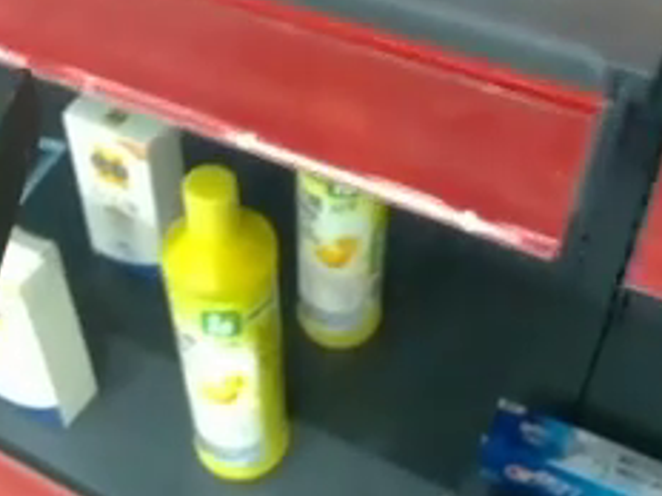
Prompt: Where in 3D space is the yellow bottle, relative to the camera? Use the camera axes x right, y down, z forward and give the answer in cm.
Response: -5.3, 4.0, 45.9

